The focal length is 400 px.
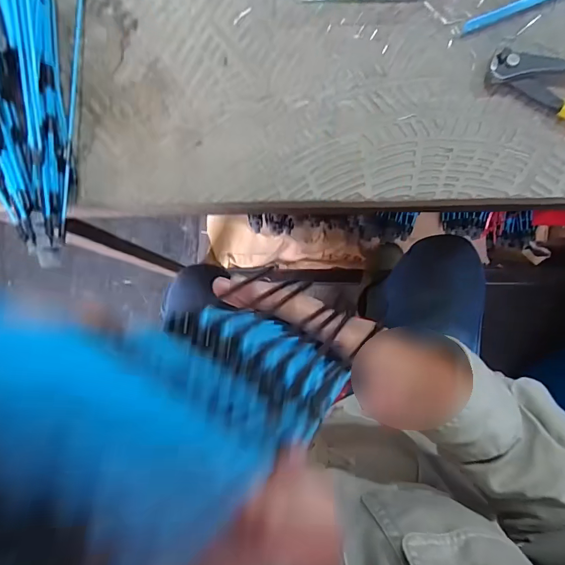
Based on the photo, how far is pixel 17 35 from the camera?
1.133ft

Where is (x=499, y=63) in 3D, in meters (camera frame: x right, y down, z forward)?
(0.166, -0.163, 0.303)

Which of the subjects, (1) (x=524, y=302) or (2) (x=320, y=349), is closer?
(2) (x=320, y=349)

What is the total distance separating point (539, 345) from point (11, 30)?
1.100 meters

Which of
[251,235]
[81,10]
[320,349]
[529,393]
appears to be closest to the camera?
[320,349]

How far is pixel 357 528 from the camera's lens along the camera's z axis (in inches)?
9.21

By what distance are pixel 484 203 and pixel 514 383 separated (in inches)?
5.56

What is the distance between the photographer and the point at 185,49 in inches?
13.95

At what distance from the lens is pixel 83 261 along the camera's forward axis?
1121 mm

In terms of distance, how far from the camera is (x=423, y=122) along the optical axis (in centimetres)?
31.9

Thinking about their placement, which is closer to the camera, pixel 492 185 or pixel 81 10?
pixel 492 185

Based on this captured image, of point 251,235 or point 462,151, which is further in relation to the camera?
point 251,235

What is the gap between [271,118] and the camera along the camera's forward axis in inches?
13.28

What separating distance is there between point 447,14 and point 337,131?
0.129 meters

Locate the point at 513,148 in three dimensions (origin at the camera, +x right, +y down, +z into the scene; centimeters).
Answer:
(18.3, -10.4, 30.6)

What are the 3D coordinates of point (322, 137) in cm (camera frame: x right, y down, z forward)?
(3.5, -11.4, 32.9)

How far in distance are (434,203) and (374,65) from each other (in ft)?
0.397

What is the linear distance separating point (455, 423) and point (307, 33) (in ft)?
1.047

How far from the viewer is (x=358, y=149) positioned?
32.4cm

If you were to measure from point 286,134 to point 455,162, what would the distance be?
136mm

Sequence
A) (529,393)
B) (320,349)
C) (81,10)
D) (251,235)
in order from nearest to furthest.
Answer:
(320,349) → (529,393) → (81,10) → (251,235)

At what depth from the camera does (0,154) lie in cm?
30.9

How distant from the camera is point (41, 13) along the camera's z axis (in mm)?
360
